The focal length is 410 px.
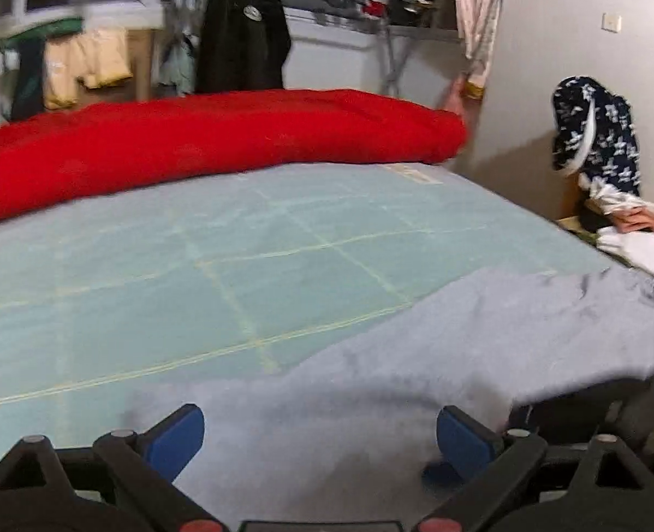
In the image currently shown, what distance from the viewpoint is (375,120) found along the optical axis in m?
0.916

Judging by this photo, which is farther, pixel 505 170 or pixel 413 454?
pixel 505 170

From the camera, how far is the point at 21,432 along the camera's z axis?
0.643 ft

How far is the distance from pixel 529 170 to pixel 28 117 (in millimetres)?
2211

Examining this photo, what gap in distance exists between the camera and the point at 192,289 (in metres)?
0.374

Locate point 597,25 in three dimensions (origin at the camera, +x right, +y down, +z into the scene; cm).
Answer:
(114.9, -107.9, 122.8)

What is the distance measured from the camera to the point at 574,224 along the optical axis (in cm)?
118.0

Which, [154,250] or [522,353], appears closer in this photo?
[522,353]

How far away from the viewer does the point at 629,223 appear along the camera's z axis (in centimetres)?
103.1

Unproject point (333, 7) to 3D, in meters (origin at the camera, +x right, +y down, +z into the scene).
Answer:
(0.050, -1.697, 2.261)

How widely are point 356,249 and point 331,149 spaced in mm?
414

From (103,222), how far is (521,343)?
52.8 centimetres

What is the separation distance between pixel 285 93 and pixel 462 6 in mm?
1361

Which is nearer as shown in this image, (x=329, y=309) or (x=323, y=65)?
(x=329, y=309)

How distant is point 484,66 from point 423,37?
0.598m

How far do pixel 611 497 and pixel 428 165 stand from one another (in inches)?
41.27

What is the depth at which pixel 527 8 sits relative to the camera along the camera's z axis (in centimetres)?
150.7

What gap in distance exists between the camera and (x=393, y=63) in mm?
2436

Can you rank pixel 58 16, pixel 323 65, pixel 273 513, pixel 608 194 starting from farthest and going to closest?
1. pixel 323 65
2. pixel 58 16
3. pixel 608 194
4. pixel 273 513

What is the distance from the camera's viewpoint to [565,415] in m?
0.152

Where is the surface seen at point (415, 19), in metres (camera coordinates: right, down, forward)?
(0.551, -1.574, 2.184)

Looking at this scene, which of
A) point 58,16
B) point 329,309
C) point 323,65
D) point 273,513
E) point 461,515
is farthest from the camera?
point 323,65

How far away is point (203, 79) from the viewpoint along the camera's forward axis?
5.259 ft
